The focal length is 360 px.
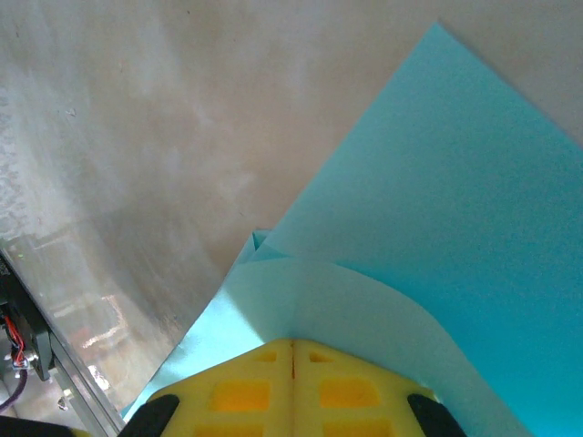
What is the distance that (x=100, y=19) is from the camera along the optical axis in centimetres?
11.5

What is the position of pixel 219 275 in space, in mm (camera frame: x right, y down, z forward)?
(-22, 16, 108)

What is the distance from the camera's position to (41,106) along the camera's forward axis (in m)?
0.168

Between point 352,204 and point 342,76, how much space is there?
2.4 cm

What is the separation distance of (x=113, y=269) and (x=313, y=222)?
12.2 centimetres

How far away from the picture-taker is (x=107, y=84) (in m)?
0.123

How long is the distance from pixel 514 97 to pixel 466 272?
0.028m

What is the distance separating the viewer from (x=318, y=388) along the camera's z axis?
6.7 centimetres

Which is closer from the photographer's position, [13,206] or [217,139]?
[217,139]

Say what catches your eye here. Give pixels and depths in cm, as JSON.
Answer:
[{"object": "folded paper", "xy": [456, 228], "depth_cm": 6.0}]

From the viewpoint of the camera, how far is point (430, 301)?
0.216 feet

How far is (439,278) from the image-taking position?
2.51 inches

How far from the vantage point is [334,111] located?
0.225 feet

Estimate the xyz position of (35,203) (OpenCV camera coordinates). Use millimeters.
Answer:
(-156, -12, 216)

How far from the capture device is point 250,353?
8.1 cm

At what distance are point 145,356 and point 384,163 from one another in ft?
0.493

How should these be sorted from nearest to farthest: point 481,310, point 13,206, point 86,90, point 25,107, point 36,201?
point 481,310, point 86,90, point 25,107, point 36,201, point 13,206

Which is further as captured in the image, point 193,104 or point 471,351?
point 193,104
